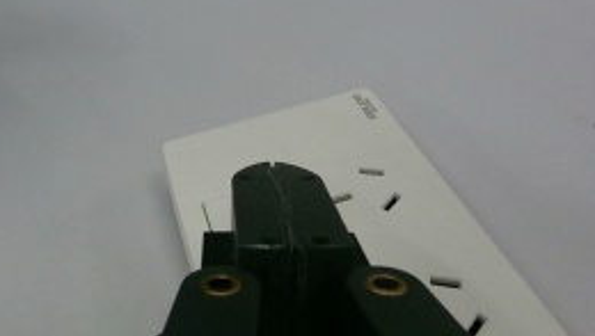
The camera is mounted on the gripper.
### Give me the range from the camera to point 207,273.
A) 34.0 centimeters
B) 11.9 centimeters
C) 7.1 centimeters
D) 20.2 centimeters
C

### point 525,122 vs point 543,227, which is further away
A) point 543,227
B) point 525,122
B

### closer one? point 541,266 / point 541,69
A) point 541,69
B) point 541,266
B

### How far is point 541,69 to point 541,266?
A) 2.9 centimeters
B) 21.0 centimeters
C) 10.9 centimeters
D) 5.6 centimeters
C

### Let me know the depth of point 367,110.
A) 33.9 centimeters
B) 19.0 centimeters
B

### In three-dimensional space, how far apart are point 543,227 and point 113,188?
A) 32.4 centimeters
B) 65.6 centimeters
C) 16.0 centimeters
C

